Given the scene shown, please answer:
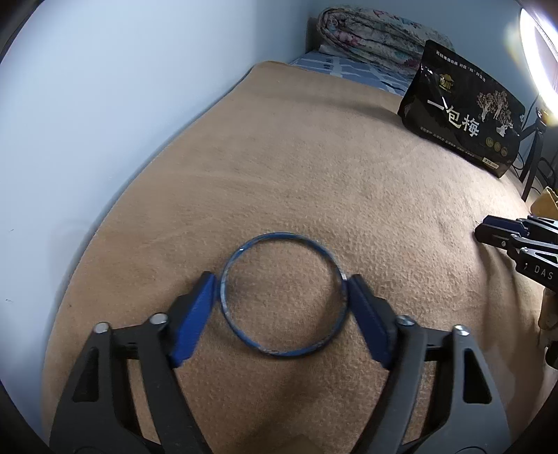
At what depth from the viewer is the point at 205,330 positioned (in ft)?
0.314

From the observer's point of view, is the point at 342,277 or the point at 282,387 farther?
the point at 342,277

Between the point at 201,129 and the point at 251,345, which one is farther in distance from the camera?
the point at 201,129

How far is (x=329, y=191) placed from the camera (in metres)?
0.159

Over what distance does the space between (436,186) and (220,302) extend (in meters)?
0.222

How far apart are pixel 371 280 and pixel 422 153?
0.661 feet

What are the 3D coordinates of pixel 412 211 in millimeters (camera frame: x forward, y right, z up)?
(153, 109, 8)

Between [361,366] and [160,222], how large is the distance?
0.153 meters

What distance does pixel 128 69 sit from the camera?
115mm

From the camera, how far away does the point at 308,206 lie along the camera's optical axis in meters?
0.149

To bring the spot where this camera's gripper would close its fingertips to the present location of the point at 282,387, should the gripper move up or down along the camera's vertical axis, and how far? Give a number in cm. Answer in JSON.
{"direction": "down", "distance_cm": 4.6}

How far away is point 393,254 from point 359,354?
2.76 inches

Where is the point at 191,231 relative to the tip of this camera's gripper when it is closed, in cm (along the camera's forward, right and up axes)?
(0.0, -5.7, 2.8)

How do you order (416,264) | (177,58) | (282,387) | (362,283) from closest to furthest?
(282,387), (362,283), (416,264), (177,58)

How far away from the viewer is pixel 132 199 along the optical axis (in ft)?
0.469

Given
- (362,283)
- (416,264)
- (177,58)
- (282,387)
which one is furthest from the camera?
(177,58)

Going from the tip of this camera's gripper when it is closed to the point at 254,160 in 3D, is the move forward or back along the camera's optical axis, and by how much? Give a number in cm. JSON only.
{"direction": "forward", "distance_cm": 4.6}

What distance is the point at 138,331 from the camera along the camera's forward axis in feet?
0.203

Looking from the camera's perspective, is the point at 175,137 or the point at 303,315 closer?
the point at 303,315

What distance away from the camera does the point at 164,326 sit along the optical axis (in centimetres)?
6.8

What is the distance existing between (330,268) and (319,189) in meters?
0.064

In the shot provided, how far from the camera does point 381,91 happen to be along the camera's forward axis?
0.360 metres

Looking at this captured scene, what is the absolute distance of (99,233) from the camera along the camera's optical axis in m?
0.122

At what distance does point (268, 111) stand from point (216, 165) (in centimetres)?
11.8

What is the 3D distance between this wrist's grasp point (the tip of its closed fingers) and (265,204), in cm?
5.0

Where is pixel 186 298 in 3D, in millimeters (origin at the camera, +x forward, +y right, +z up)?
(88, -43, -35)

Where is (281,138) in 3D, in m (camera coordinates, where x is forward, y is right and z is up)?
(0.201, 0.002, 0.081)
